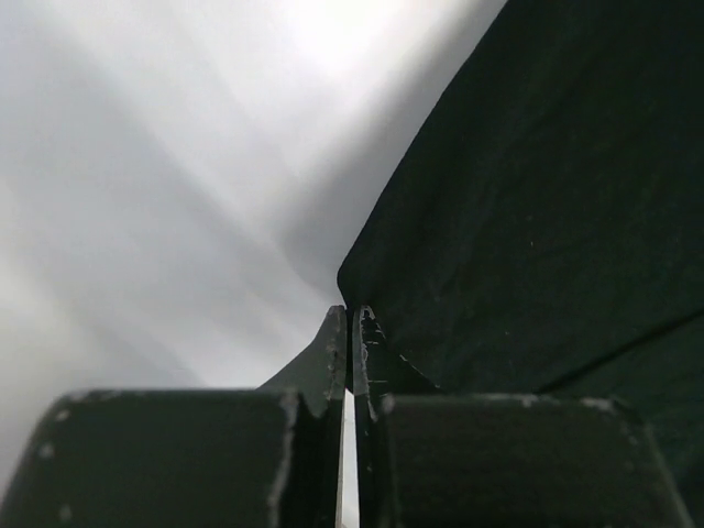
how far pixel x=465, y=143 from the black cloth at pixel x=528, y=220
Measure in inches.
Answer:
1.8
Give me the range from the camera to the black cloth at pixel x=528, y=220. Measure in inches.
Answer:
7.4
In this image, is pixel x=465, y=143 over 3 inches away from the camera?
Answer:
Yes
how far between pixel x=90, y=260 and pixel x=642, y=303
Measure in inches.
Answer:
9.9
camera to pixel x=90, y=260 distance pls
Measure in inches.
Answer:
7.0
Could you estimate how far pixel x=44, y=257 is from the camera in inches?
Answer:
6.9
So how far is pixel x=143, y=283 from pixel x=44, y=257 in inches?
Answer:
1.6
